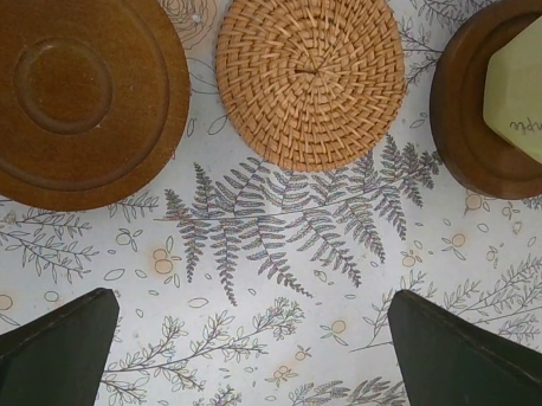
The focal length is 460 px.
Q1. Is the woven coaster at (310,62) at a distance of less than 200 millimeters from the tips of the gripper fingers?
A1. Yes.

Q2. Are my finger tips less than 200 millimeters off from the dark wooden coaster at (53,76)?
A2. Yes.

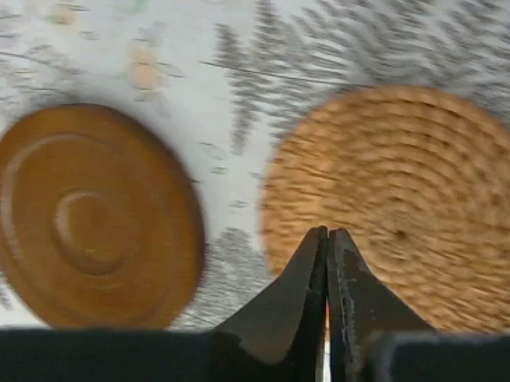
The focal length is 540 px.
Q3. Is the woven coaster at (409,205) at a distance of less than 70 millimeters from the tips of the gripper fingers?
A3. Yes.

